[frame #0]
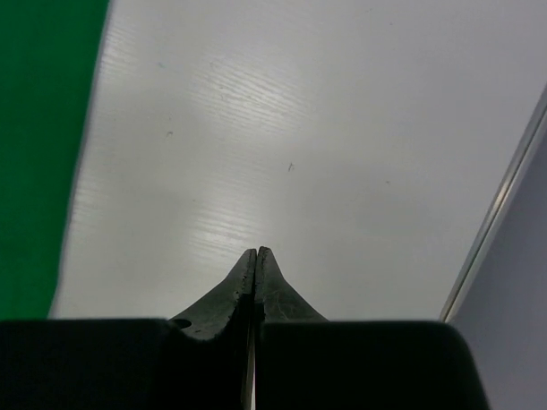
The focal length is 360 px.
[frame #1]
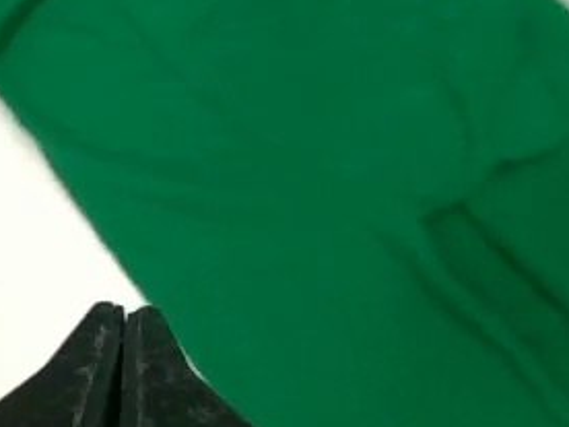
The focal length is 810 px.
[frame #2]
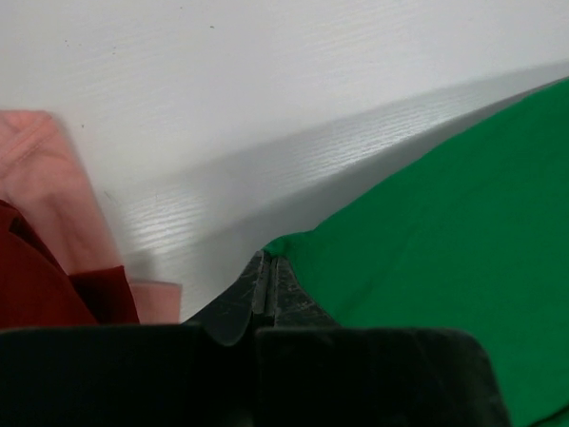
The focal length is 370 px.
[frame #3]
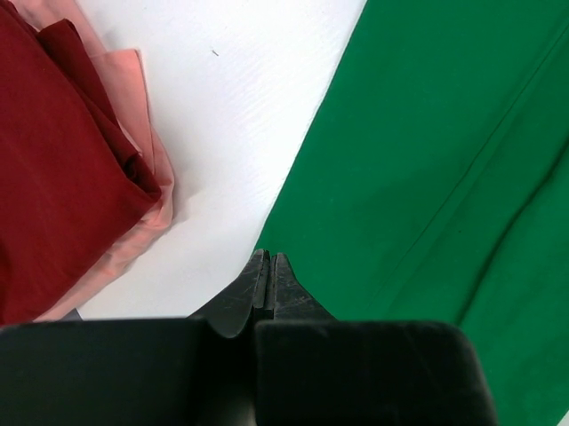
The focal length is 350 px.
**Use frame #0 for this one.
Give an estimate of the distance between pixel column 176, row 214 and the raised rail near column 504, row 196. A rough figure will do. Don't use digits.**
Three hundred millimetres

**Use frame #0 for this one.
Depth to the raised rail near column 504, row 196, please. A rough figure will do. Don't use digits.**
Three hundred thirty-five millimetres

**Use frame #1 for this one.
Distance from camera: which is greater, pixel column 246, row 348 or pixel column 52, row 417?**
Pixel column 246, row 348

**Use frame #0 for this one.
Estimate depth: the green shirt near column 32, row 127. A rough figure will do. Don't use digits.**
Two hundred eighteen millimetres

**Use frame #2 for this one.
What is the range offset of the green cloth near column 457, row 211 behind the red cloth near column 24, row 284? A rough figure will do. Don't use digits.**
One hundred twenty-one millimetres

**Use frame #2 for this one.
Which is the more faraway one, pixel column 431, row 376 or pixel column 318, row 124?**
Pixel column 318, row 124

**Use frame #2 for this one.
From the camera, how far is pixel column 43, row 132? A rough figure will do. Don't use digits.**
Two hundred ten millimetres

